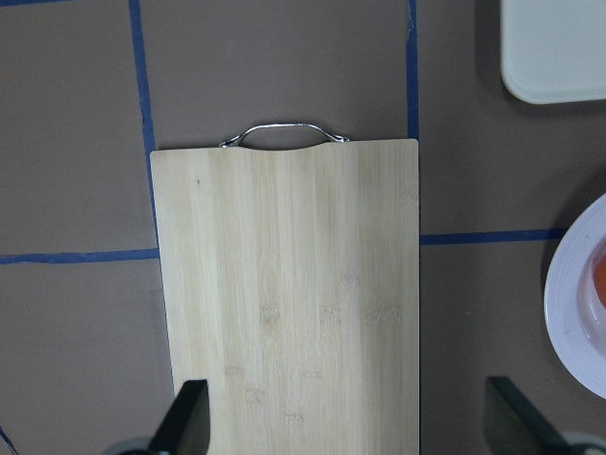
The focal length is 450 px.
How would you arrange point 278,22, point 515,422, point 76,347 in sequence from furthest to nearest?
point 76,347 > point 278,22 > point 515,422

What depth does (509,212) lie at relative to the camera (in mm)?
407

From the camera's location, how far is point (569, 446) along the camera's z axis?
0.353 ft

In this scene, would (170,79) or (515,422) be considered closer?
(515,422)

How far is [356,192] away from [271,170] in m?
0.079

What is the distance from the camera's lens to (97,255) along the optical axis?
44.2cm

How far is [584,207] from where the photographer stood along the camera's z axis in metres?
0.403

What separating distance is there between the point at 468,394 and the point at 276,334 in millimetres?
198

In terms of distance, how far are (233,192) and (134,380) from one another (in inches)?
8.85

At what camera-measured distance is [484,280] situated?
0.420 metres

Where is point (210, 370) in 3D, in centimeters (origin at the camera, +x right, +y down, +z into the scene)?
(-9.2, 14.2, 44.7)

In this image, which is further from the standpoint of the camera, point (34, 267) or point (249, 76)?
point (34, 267)

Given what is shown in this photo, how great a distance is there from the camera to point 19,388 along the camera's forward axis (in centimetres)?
47.7

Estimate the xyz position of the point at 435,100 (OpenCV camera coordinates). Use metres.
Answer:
(0.116, -0.112, 0.394)

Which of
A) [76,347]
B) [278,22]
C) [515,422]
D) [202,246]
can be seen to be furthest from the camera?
[76,347]

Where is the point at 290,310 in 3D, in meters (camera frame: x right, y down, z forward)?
(-0.012, 0.079, 0.430)

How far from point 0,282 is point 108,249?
0.398ft

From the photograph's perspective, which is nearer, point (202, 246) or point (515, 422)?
point (515, 422)

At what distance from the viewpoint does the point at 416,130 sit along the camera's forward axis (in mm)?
399

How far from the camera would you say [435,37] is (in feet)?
1.262

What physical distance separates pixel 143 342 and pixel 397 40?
0.375m

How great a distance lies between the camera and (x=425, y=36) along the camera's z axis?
15.16 inches

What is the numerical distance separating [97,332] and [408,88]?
382 mm
